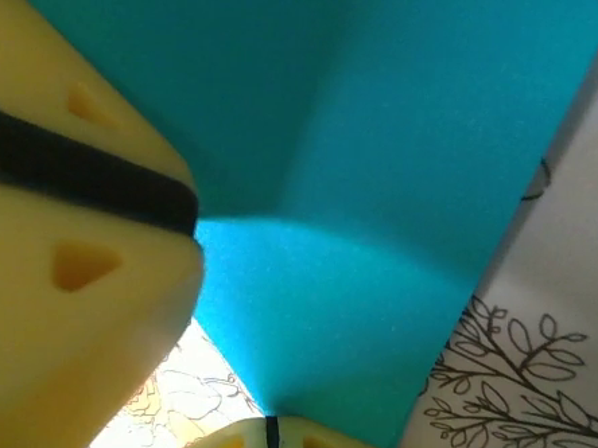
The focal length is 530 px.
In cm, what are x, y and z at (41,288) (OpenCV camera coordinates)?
(-1.7, 0.4, 3.4)

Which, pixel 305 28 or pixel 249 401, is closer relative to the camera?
pixel 305 28

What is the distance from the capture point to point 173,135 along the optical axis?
2.67 inches

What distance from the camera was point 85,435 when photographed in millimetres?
43

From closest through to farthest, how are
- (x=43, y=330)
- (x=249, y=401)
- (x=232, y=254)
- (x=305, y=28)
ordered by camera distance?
(x=43, y=330) → (x=305, y=28) → (x=232, y=254) → (x=249, y=401)

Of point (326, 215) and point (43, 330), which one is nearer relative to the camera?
point (43, 330)

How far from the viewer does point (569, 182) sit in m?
0.049

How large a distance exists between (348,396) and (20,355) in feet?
0.182

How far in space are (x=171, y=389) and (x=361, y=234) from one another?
7.3 cm

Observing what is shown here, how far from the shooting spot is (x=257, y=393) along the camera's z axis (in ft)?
0.293

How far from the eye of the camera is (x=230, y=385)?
0.099 m

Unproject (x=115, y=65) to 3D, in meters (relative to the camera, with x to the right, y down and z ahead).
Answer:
(-0.023, -0.020, 0.066)

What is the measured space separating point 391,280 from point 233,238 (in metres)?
0.023

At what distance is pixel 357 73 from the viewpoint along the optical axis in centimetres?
5.4

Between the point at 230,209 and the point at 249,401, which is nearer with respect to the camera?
the point at 230,209

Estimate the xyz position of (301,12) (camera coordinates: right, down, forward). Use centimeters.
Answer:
(0.0, -2.1, 5.4)

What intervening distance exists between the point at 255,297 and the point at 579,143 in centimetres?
4.7

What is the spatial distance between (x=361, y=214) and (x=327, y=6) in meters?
0.023

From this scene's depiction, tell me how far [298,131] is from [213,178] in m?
0.015

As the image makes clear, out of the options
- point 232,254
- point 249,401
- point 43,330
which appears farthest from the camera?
point 249,401

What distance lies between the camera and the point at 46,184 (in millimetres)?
41

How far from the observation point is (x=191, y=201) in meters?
0.055

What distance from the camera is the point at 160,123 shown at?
68 millimetres
